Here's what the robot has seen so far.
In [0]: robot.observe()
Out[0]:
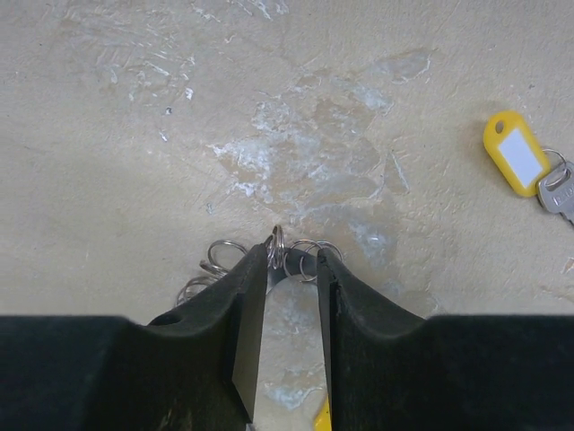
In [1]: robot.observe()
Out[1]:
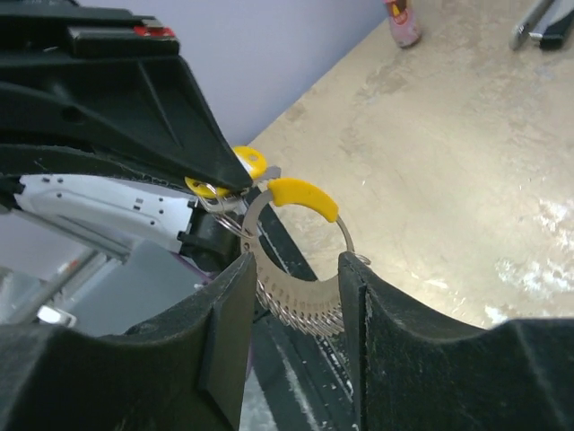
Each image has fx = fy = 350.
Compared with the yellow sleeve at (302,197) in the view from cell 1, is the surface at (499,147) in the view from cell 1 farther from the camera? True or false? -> True.
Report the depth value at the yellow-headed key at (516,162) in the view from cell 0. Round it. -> 17 centimetres.
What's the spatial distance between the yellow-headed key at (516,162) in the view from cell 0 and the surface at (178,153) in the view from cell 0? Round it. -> 17 centimetres.
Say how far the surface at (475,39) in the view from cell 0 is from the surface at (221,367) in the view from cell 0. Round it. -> 19 centimetres.
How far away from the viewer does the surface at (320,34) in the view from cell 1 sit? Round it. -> 70 centimetres.
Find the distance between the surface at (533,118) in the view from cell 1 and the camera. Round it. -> 45 centimetres.
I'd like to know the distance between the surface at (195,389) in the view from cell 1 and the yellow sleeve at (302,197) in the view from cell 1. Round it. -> 16 centimetres.
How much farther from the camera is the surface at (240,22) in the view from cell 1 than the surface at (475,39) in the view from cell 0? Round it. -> 45 centimetres.
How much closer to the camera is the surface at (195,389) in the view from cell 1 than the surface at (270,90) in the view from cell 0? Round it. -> 11 centimetres.
